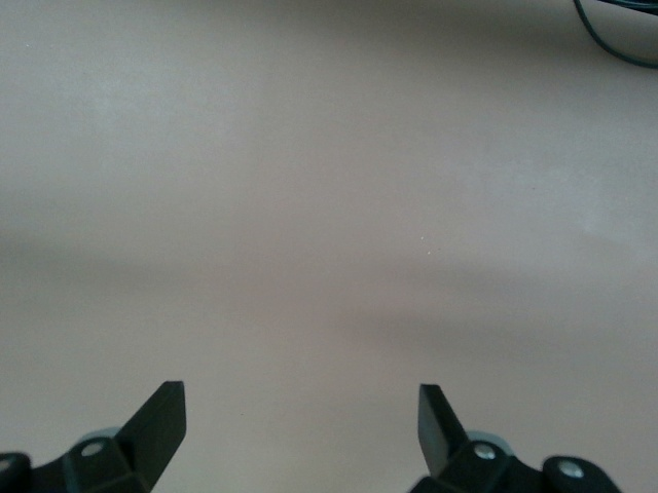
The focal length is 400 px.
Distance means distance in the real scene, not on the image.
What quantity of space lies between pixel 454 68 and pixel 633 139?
0.264 m

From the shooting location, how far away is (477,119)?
517 mm

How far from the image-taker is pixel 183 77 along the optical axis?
0.494 m

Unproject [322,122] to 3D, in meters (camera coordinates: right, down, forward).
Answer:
(-0.012, -0.161, 0.510)

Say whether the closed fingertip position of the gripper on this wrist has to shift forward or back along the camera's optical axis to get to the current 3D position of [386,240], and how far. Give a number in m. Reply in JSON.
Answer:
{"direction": "forward", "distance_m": 0.377}

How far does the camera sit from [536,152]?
0.528 metres

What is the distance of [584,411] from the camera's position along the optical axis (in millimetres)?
596

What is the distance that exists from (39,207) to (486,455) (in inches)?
23.66

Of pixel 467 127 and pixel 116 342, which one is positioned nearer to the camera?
pixel 467 127

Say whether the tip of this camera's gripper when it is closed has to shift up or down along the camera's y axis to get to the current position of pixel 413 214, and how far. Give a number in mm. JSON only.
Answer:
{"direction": "up", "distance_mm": 105}

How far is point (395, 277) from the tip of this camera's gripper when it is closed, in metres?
0.399

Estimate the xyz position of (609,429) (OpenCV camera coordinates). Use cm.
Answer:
(42.5, 27.9, 60.3)

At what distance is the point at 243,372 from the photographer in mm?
566

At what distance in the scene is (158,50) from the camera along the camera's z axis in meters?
0.487

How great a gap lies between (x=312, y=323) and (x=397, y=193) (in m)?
0.213

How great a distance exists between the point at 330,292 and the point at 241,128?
0.246m

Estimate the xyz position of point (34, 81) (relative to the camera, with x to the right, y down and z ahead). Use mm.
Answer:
(-368, -207, 489)

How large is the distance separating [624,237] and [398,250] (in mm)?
321

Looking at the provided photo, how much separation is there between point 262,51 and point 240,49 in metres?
0.028

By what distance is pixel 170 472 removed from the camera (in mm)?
591

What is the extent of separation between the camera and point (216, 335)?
555 millimetres

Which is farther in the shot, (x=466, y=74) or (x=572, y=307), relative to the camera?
(x=572, y=307)

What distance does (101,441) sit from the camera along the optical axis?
11.4 cm

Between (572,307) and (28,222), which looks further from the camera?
(572,307)

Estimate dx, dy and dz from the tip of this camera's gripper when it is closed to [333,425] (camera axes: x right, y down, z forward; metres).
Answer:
(0.014, 0.203, 0.422)
